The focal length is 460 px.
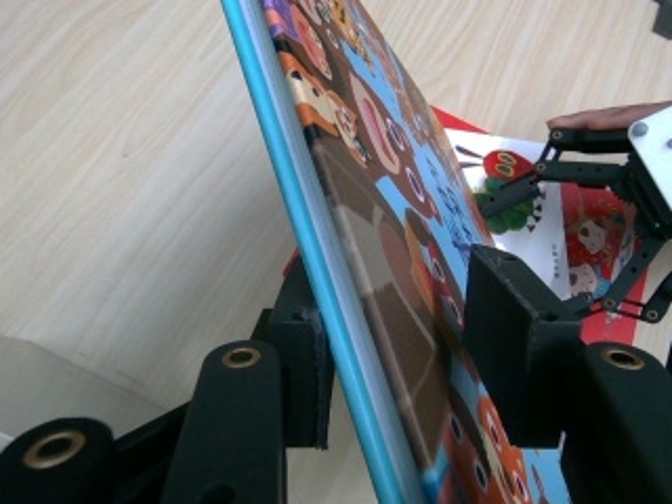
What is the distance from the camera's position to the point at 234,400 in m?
0.061

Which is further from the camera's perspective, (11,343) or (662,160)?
(11,343)

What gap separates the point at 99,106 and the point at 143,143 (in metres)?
0.045

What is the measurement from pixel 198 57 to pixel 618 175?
31.3 cm

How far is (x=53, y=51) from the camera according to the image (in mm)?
349

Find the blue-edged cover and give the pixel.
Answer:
[381, 211]

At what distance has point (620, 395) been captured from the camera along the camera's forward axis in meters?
0.059

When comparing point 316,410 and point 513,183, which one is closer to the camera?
point 316,410

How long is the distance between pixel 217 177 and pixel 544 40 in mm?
321

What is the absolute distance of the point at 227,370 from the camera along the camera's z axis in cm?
6.7

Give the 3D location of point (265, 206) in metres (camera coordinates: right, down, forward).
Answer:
(-0.050, -0.032, 0.328)

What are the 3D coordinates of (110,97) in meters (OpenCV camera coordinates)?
(-0.166, -0.114, 0.342)

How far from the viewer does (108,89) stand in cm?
34.4

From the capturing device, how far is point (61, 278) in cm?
29.8

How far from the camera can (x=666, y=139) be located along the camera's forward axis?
20.4cm

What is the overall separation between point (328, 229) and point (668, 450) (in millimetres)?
54

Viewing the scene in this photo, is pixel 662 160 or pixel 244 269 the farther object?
pixel 244 269

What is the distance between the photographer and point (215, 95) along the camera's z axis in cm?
35.2
